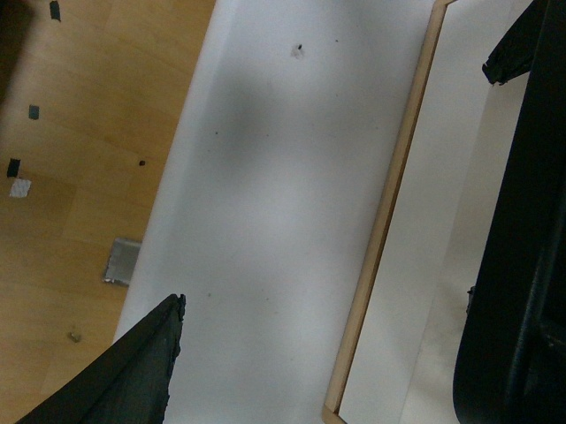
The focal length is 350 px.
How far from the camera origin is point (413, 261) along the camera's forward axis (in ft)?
0.794

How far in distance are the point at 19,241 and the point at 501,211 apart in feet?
3.148

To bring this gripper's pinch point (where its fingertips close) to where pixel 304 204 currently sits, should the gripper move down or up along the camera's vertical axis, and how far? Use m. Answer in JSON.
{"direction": "up", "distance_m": 0.031}

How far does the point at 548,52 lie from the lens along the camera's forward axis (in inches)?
3.38

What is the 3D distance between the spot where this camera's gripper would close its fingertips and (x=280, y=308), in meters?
0.161

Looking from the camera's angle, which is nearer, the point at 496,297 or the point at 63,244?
the point at 496,297

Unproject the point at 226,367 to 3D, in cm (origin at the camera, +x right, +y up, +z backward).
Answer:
(-3.8, -10.3, -23.9)

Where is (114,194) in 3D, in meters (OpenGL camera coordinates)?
(-0.410, 0.052, -0.851)

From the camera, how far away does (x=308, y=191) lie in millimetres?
258

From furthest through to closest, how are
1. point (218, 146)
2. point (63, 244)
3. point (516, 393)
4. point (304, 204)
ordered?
point (63, 244) > point (304, 204) > point (218, 146) > point (516, 393)

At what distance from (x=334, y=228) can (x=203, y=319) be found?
0.381 feet

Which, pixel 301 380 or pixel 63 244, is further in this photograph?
pixel 63 244

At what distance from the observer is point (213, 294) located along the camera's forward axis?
0.759ft

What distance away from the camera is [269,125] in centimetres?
24.1

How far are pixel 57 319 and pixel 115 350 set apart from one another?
3.000 ft

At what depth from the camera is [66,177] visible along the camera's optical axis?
2.678 feet

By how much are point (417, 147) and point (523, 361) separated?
0.215m

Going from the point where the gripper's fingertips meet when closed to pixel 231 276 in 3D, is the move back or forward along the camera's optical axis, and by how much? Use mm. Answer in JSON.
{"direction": "forward", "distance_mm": 136}

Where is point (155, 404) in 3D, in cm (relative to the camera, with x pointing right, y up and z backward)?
(-3.1, -4.5, -8.4)

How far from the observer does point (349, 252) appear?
279mm

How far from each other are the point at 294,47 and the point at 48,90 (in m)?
0.793

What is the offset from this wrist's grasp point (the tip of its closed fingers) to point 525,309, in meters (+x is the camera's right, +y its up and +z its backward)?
(0.045, 0.002, 0.024)

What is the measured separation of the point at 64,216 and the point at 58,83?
0.308 metres

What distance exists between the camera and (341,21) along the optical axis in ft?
0.861

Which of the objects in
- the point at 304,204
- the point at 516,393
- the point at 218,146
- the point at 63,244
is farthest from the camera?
the point at 63,244

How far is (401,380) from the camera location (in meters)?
0.220
